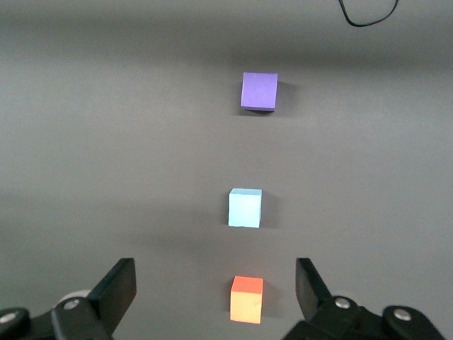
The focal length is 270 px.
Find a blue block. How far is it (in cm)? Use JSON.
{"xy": [244, 214], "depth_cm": 50.8}
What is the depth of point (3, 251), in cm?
69.1
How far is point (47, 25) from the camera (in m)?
0.602
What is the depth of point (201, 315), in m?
0.624
